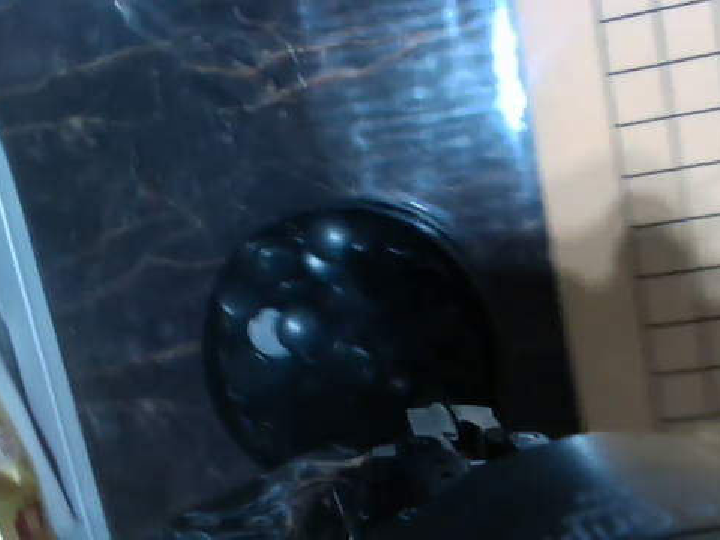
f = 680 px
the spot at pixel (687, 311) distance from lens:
12.3 inches
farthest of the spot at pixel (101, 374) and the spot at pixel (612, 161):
the spot at pixel (101, 374)
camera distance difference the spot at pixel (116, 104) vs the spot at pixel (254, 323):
1.8 inches
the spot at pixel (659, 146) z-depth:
12.0 inches
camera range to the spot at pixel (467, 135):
12.4 inches
